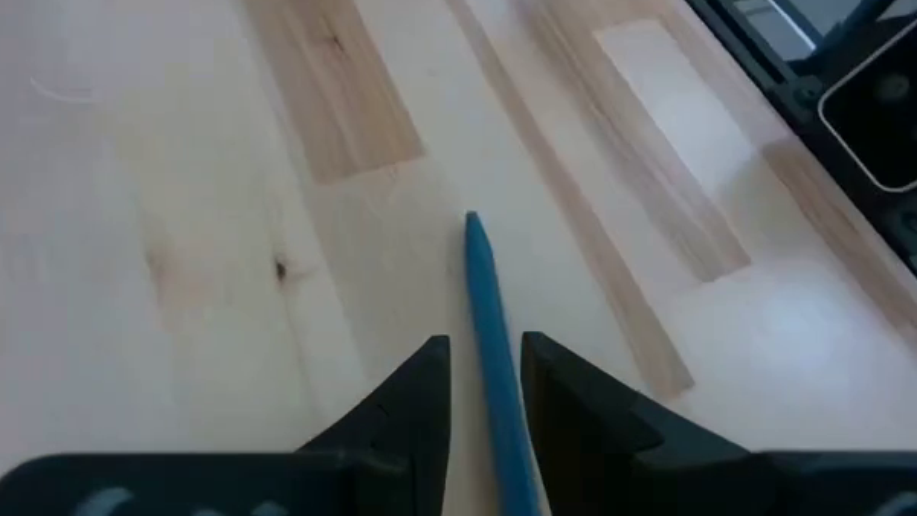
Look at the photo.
My hand camera: how far up or down to the blue pen from my aim in inches? Round it. Just the number. Positive means down.
Answer:
1
How far is the blue pen from me, looking through this camera in inches? Round it. Just the number.
Answer:
5
